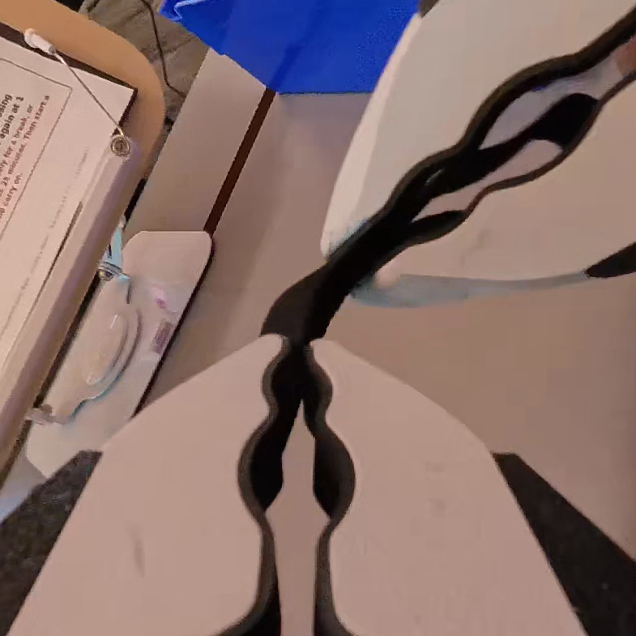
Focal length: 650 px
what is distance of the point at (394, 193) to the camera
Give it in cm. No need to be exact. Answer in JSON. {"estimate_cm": 15}
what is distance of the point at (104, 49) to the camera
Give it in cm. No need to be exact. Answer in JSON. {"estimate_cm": 44}
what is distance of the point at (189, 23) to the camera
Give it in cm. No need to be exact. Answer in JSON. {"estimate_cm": 48}
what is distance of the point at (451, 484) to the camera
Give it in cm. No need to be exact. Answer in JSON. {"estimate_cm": 9}
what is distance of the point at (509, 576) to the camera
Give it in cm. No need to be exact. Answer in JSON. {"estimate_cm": 7}
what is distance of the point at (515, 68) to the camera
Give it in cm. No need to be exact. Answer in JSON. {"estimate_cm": 13}
